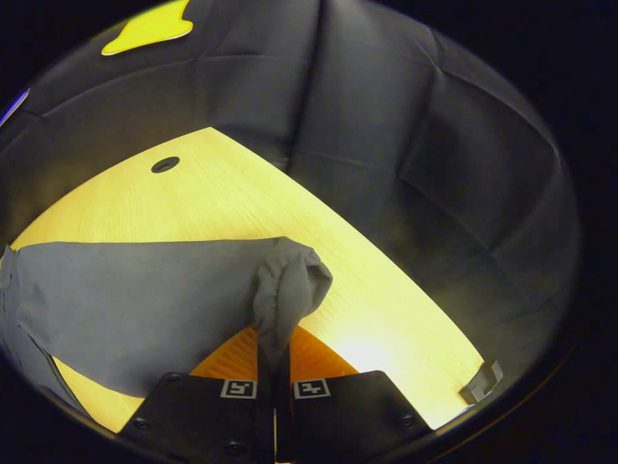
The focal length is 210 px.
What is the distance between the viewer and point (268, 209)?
22.3 cm

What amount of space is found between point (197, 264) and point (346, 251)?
0.138m

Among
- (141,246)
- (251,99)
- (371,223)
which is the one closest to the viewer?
(141,246)

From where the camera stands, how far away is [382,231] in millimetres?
558

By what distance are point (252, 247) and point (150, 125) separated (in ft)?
1.306

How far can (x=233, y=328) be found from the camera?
132 mm

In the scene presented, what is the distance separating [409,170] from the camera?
419mm

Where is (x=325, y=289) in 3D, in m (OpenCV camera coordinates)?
(0.015, 0.053, 0.163)

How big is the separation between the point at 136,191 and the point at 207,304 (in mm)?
241

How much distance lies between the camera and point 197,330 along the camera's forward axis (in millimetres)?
125

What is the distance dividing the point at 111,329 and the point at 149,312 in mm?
51

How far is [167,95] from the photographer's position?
248 millimetres

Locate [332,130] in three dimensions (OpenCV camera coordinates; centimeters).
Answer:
(6.6, -27.1, 43.7)

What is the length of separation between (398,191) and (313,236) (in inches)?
14.21

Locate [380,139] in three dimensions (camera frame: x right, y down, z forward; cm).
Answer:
(17.1, -23.3, 40.6)

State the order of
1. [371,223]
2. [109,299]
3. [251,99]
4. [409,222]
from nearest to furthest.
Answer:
[109,299], [251,99], [409,222], [371,223]

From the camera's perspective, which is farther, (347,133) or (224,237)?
(347,133)

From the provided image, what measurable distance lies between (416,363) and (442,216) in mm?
402

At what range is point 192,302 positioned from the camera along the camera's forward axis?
0.139 meters

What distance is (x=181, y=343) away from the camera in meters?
0.114

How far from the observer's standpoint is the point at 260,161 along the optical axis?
293mm

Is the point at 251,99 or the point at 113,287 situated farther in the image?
the point at 251,99

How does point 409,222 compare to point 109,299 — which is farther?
point 409,222
